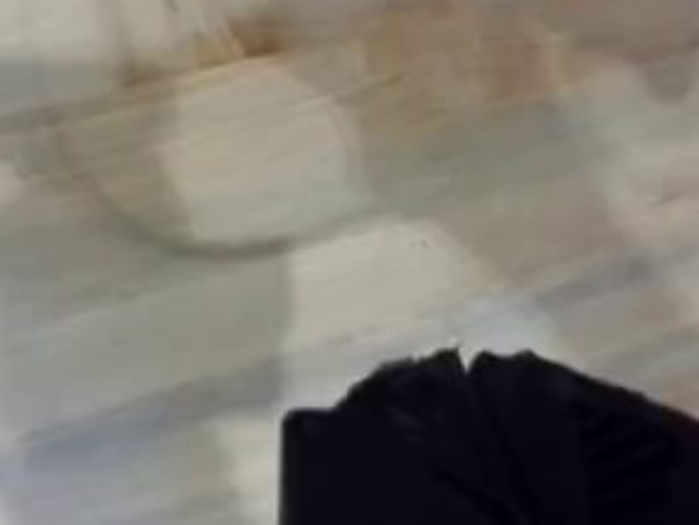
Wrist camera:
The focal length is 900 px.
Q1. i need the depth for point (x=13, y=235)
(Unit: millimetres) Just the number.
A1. 376

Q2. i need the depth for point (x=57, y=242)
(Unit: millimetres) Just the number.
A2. 383

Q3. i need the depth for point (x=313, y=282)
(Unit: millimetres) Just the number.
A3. 431

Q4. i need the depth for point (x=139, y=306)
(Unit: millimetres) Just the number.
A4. 400

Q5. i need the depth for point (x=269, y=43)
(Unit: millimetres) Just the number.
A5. 411

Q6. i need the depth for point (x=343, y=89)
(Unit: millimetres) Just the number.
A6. 428

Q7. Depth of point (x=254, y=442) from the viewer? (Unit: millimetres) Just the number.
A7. 428

